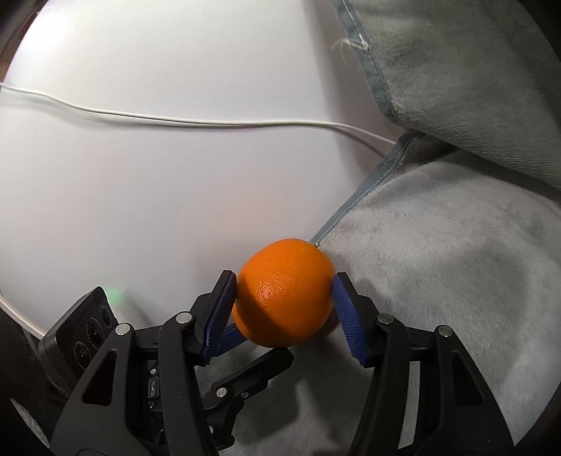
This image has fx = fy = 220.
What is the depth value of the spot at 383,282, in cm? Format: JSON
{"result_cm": 11.9}
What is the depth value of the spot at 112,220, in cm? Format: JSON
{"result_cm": 12.3}
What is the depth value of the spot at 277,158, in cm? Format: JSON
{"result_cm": 14.2}
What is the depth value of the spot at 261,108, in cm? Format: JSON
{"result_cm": 12.1}
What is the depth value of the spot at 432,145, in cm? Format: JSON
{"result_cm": 11.7}
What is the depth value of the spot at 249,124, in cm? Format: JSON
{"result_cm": 12.5}
